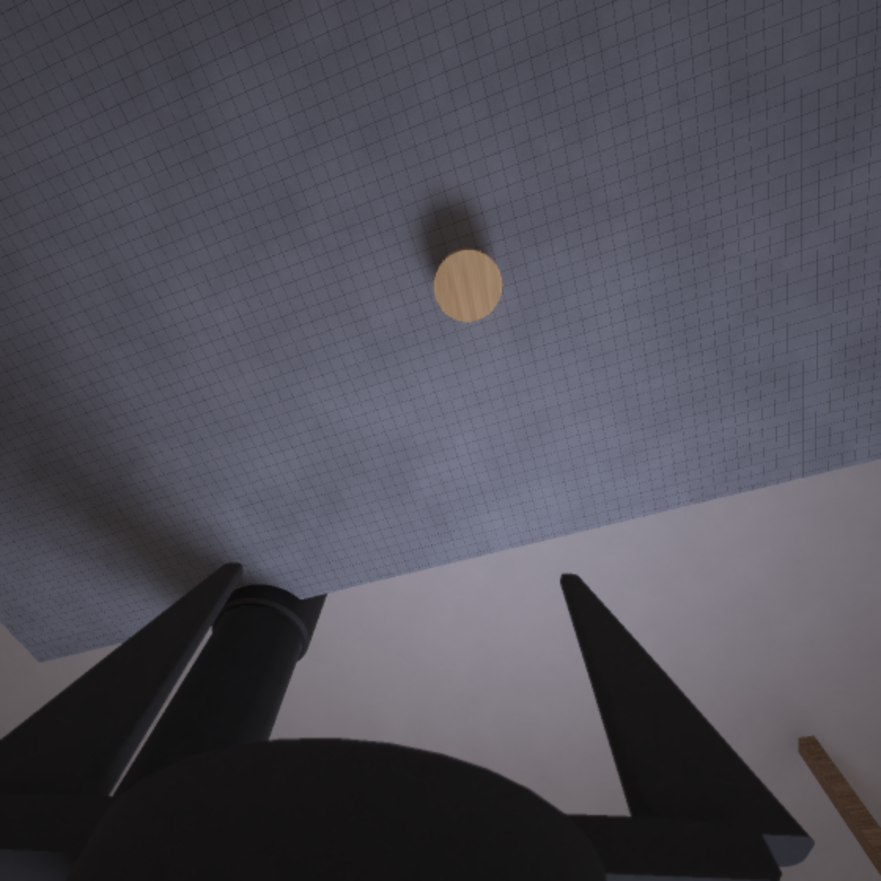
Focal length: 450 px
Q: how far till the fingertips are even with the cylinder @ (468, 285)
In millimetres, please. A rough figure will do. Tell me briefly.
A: 193 mm along the approach axis.
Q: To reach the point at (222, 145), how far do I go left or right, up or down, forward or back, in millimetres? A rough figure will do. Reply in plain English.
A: 127 mm to the left, 125 mm up and 230 mm forward from the fingertips.
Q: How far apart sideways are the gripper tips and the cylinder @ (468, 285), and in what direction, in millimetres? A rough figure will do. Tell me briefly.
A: About 22 mm to the right, I think.
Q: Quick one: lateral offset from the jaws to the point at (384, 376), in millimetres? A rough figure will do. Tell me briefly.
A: About 36 mm to the left.
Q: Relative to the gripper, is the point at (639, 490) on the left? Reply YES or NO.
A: NO.
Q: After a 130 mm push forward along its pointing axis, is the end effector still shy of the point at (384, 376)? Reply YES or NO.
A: YES.
